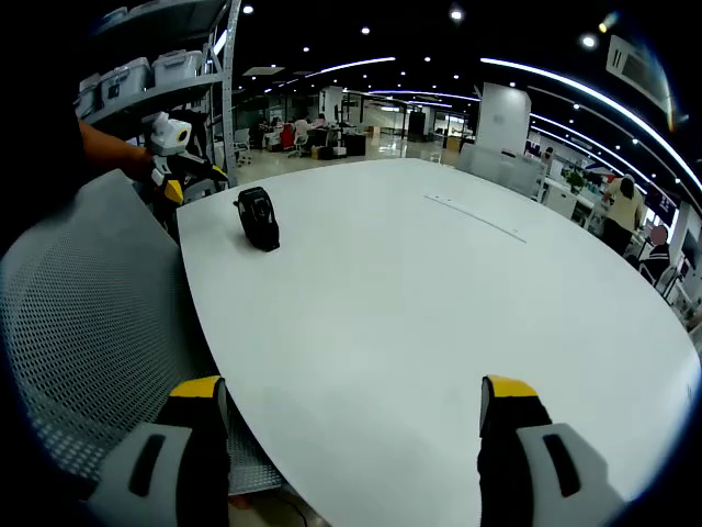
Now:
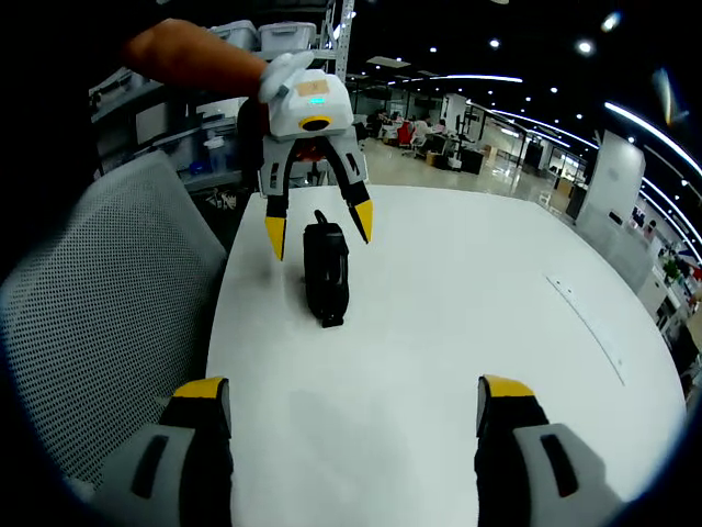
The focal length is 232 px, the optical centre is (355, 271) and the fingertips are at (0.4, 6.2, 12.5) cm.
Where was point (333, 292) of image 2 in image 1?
[267, 229]
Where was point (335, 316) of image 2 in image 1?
[271, 243]
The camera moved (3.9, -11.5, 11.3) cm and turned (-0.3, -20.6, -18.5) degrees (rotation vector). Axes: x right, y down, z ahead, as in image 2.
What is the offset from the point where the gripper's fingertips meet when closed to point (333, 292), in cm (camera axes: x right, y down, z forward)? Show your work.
In image 1: (267, 229)
Lens distortion: too large to triangulate
Estimated depth ≈ 24.1 cm
Right of the camera = (x − centre x) × depth / focal length = (333 − 355) × 24.1 / 232 = -2.3 cm
Down from the camera = (y − centre y) × depth / focal length = (292 − 271) × 24.1 / 232 = 2.2 cm
From the fingertips = (right, down, depth) − fingertips = (-2.3, 2.2, 24.1) − (0.4, 6.2, 12.5) = (-2.7, -4.0, 11.6) cm
Between the fingers? no
